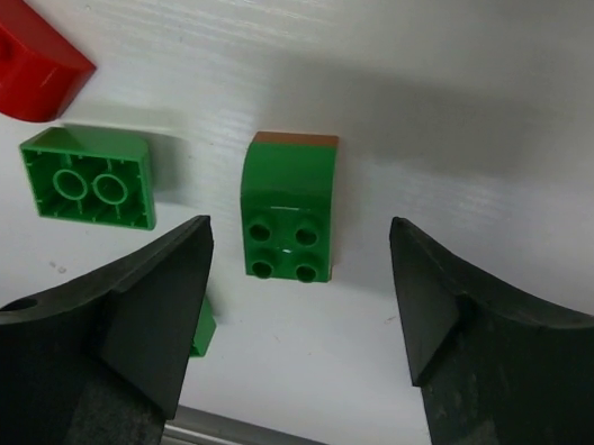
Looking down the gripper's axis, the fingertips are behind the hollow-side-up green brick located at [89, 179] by 0.021 meters.
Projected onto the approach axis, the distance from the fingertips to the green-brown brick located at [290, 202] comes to 0.006 meters.
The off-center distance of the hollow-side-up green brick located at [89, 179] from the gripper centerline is 0.079 meters to the left.
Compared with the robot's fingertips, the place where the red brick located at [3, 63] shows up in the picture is higher.
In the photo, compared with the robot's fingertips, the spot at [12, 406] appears lower.
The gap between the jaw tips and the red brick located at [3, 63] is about 0.117 meters.
